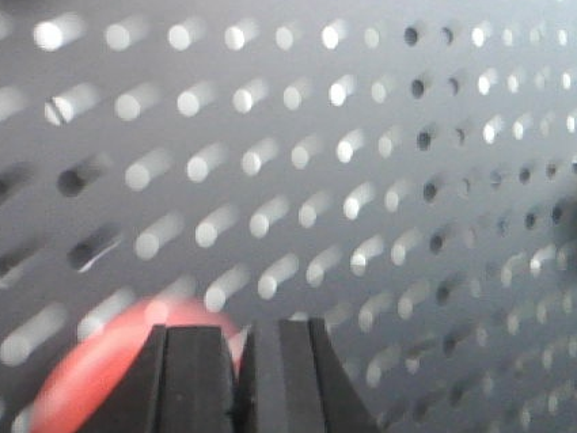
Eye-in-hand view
The red button @ [82, 395] lies at roughly 14 cm from the camera.
From the lens, the point at [421, 258] is about 21 cm away.
For the point at [26, 107] versus the point at [298, 42], closer to the camera is the point at [26, 107].
In camera coordinates, the point at [228, 285] has a depth of 17 cm.
